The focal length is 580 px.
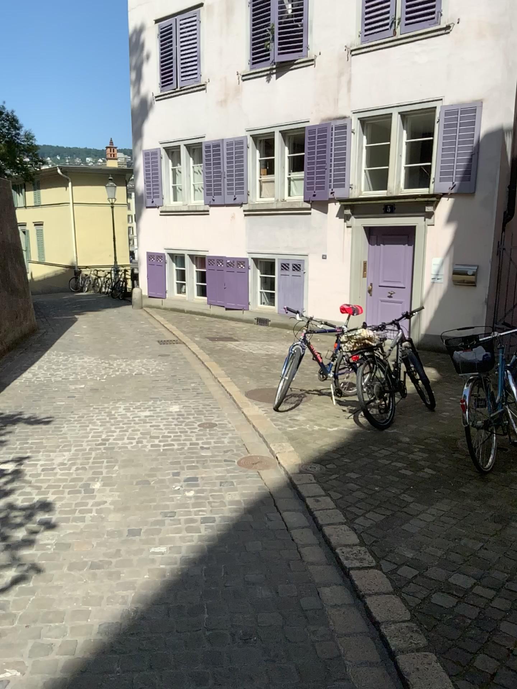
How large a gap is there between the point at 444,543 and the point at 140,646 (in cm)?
165

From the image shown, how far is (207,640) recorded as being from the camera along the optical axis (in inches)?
89.6

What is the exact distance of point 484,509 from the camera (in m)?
3.47

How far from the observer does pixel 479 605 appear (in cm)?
249

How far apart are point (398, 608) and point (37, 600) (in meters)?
1.56

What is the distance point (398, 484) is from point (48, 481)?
7.60 feet

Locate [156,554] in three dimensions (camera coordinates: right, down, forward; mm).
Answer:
(-526, 1079, 2930)

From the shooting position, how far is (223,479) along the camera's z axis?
3.91 metres

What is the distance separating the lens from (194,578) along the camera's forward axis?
8.91 feet

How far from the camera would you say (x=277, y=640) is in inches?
90.0

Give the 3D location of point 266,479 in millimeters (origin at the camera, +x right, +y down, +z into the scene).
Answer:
(47, 925, 3900)

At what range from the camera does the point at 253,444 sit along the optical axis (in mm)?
4559

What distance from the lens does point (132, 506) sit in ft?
11.4

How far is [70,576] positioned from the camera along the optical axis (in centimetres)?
271

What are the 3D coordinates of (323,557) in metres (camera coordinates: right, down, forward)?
(0.32, 1.09, 2.92)
